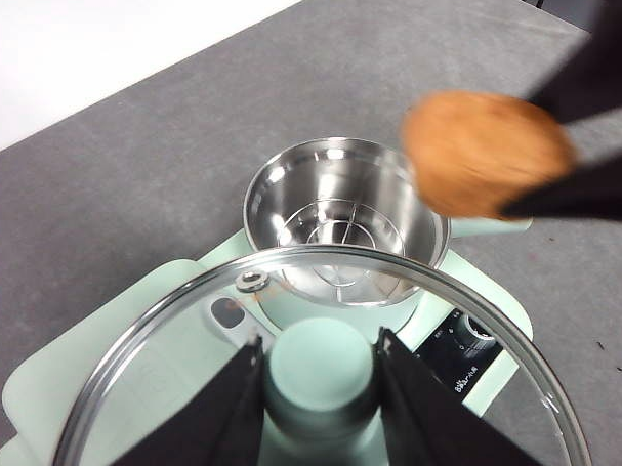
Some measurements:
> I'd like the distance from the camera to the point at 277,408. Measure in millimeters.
106mm
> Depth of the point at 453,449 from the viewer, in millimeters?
72mm
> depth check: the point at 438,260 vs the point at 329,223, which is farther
the point at 329,223
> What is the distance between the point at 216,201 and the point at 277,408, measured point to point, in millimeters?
439mm
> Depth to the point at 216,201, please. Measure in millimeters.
527mm
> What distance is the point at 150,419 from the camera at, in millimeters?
312mm
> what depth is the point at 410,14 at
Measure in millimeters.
762mm
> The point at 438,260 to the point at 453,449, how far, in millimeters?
260mm
